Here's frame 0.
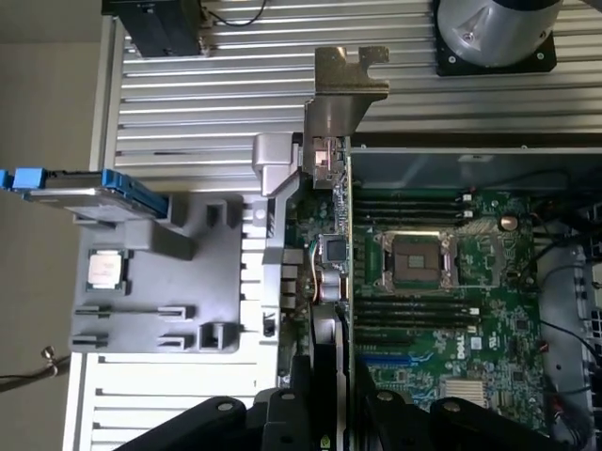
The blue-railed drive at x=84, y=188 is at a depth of 34.9 cm.
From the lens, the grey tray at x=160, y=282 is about 48.1 cm away.
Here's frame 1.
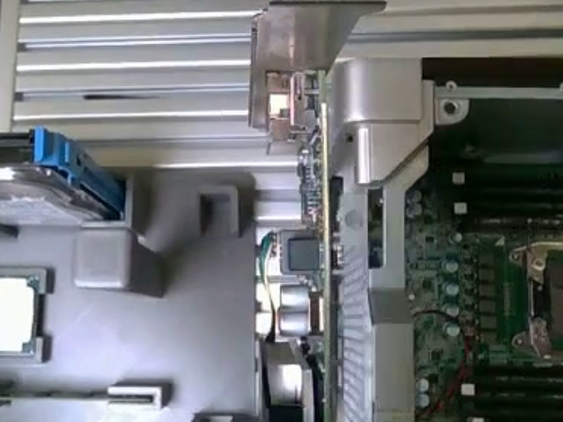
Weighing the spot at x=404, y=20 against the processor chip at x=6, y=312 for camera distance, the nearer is the processor chip at x=6, y=312.
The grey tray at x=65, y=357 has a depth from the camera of 40.4 cm.
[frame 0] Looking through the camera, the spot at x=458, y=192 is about 45.7 cm away.
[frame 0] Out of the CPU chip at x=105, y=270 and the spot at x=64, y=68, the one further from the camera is the spot at x=64, y=68.
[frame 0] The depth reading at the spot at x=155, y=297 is 47.7 cm.
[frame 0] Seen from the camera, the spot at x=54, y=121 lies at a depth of 151.5 cm.
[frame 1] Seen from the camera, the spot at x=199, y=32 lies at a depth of 45.5 cm.
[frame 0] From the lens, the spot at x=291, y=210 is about 44.0 cm away.
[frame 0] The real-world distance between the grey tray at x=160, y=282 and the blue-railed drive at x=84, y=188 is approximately 17.1 cm.
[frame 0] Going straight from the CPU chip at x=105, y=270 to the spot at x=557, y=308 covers 56.1 cm.
